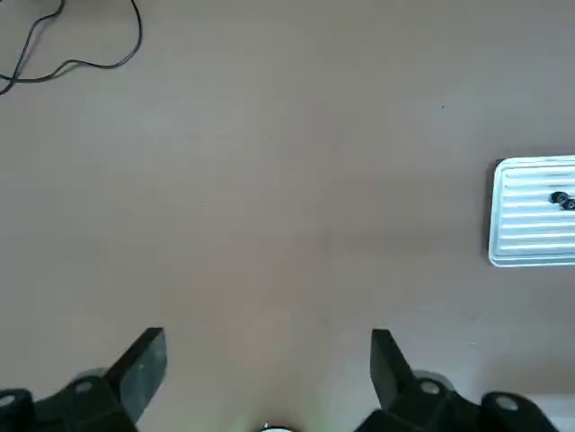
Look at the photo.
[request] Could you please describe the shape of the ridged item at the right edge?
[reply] It looks like a rectangle with rounded corners, partly cut off by the edge of the photo.
[request] Determine whether the spot at pixel column 343, row 117 is positioned farther from the camera than the spot at pixel column 361, row 412. Return JSON.
[reply] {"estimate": false}
[request] For the log: distance between the spot at pixel column 336, row 49 and the tray at pixel column 535, row 234, in mm? Return JSON.
[reply] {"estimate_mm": 490}
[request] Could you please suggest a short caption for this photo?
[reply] Gripper above a mostly bare surface
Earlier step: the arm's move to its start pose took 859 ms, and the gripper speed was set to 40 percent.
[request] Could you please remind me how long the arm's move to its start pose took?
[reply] 859 ms
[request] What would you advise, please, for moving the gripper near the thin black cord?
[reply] Avoid snagging the cord
